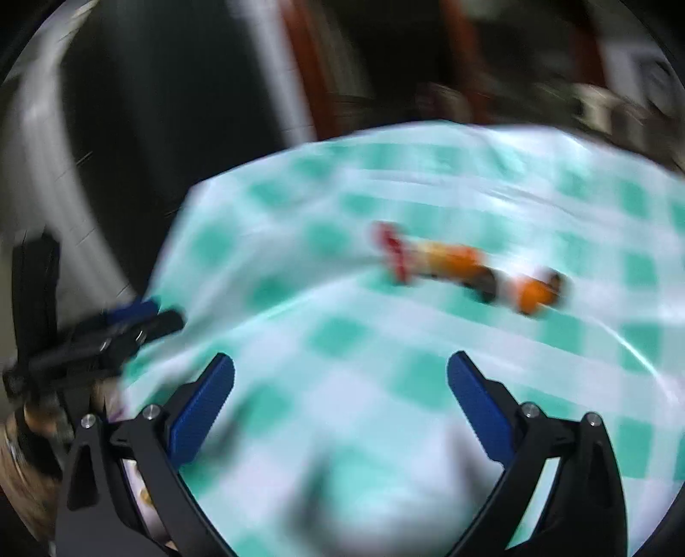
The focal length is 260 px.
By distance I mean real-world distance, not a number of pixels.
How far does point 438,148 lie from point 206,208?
37.8 centimetres

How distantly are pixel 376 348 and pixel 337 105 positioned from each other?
1.137m

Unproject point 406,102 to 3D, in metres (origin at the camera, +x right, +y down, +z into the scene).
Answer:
(0.587, -1.647, 1.941)

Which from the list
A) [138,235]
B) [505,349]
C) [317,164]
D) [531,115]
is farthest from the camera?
[531,115]

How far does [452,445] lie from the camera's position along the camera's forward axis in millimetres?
179

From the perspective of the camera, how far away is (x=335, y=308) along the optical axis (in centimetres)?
35.8

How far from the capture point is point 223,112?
0.655m

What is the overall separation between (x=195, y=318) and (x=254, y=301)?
89mm

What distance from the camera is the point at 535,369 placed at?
206 mm

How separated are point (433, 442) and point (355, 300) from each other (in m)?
0.218

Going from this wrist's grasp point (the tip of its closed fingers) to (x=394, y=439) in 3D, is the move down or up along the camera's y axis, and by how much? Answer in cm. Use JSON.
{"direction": "down", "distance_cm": 10.0}

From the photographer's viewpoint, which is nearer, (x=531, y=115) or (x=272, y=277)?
(x=272, y=277)

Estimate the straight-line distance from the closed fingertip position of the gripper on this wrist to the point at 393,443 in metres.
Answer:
0.129

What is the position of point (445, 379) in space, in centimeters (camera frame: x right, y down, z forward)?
(10.2, 9.5, 23.5)

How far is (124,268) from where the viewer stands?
729 mm

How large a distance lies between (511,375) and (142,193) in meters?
0.841

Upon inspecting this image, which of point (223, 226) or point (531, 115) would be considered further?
point (531, 115)

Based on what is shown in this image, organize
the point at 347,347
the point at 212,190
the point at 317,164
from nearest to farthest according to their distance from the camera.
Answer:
the point at 347,347 < the point at 212,190 < the point at 317,164

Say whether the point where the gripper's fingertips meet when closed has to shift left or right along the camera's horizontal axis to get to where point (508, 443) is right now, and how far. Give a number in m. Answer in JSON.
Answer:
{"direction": "right", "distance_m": 0.051}

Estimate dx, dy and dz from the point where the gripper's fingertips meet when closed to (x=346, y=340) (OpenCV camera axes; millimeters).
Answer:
(4, 32, 178)

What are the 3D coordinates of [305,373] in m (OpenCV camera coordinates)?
(-0.042, 0.101, 0.280)

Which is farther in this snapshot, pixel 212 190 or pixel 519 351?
pixel 212 190

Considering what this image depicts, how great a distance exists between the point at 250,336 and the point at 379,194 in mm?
317

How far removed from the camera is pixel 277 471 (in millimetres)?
190

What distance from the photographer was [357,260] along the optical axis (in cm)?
37.6

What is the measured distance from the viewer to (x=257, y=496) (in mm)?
169

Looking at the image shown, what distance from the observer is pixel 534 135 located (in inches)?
12.69
